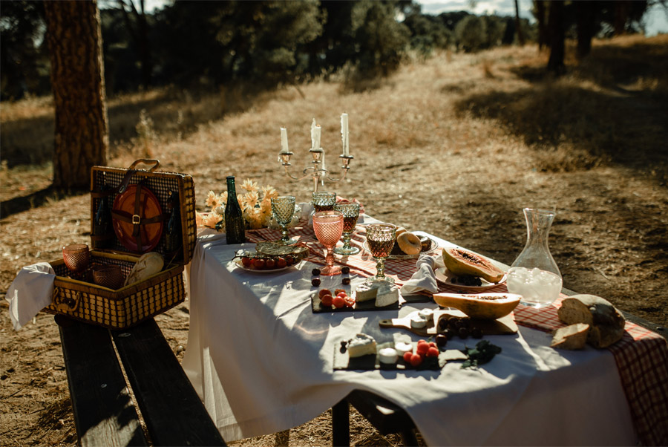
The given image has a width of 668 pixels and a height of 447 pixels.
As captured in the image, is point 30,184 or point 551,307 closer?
point 551,307

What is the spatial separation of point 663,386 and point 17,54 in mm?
23370

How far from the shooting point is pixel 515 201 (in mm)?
6160

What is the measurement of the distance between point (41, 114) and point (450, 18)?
1649 inches

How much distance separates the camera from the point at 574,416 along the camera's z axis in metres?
1.34

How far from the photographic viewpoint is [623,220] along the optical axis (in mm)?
5324

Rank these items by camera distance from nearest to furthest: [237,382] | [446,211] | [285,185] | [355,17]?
[237,382] < [446,211] < [285,185] < [355,17]

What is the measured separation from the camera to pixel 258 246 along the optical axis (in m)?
2.35

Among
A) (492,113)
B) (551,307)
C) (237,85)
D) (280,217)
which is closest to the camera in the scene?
(551,307)

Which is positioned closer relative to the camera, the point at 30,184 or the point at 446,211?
the point at 446,211

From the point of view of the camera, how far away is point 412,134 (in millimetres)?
9633

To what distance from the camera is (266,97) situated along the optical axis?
14195mm

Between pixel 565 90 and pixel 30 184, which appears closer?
pixel 30 184

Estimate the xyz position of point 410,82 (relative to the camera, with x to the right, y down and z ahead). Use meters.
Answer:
(2.36, -4.35, 14.73)

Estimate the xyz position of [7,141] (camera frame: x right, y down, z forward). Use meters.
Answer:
(-7.64, -1.92, 11.20)

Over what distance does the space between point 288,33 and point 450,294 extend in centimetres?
1948

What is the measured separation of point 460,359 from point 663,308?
3069 millimetres

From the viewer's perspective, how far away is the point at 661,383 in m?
1.48

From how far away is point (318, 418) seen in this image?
281 centimetres

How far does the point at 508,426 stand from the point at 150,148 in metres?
8.93

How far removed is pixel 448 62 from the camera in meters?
17.8

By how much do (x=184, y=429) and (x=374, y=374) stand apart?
758 mm

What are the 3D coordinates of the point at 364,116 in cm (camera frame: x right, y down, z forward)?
(71, -244, 1096)
